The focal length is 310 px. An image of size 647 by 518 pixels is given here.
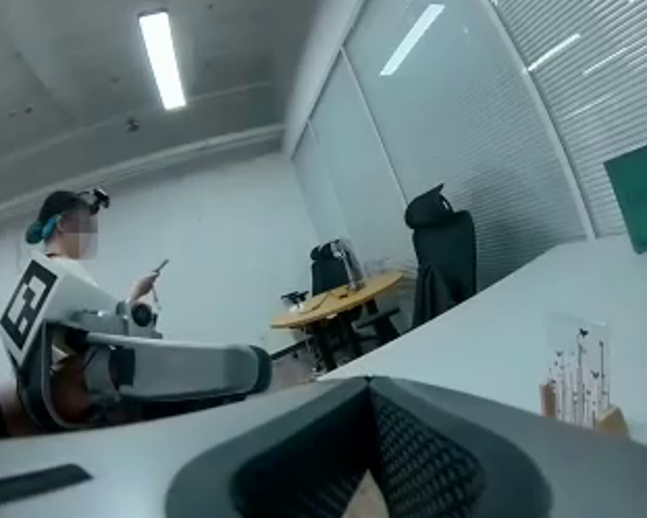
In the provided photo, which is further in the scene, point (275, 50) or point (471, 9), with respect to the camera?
point (275, 50)

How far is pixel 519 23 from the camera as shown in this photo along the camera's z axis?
81.4 centimetres

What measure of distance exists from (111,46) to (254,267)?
303.4 cm

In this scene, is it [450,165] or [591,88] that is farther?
[450,165]

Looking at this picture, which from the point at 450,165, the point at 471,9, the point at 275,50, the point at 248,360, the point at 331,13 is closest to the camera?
the point at 248,360

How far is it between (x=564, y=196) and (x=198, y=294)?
3948 millimetres

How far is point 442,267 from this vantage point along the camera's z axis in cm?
137.1

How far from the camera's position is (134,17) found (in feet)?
7.872

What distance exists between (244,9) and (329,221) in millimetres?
2495

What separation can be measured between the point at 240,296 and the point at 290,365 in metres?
1.100

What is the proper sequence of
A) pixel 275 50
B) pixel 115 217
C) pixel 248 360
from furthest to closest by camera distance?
pixel 115 217 > pixel 275 50 > pixel 248 360

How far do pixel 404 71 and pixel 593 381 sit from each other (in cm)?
177.6

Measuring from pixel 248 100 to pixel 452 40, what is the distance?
3.268 metres

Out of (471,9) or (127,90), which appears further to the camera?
(127,90)

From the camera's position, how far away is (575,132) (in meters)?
0.803

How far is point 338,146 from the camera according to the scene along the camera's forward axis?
8.853 feet

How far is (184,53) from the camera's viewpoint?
3040mm

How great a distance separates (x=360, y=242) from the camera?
2.991 meters

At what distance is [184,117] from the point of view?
368.0 cm

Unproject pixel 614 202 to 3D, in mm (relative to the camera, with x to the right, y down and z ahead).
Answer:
(948, -169, 754)

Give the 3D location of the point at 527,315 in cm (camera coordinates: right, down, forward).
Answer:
(45.7, 13.8, 62.0)

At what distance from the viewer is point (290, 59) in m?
2.964

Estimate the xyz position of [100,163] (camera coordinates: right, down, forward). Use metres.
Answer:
(-2.758, -1.095, 3.441)
